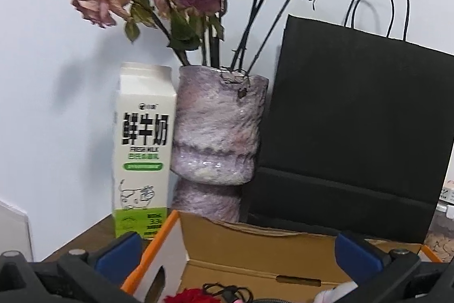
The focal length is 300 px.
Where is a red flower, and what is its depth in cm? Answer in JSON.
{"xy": [192, 301], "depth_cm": 24.3}
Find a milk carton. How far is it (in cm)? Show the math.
Position in the image: (147, 92)
Opposite edges: (114, 149), (171, 153)
Size in the image = sqrt((171 - 114)^2 + (153 - 149)^2) = 57 px
True size: about 7.3 cm
Distance from the camera = focal length * true size / size in the image = 300 * 7.3 / 57 = 38.4 cm
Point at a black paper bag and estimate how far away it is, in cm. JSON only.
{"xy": [361, 120], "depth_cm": 35.1}
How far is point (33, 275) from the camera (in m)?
0.069
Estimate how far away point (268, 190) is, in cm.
38.7
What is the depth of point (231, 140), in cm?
37.6
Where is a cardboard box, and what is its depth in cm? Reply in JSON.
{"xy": [192, 252], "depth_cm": 35.4}
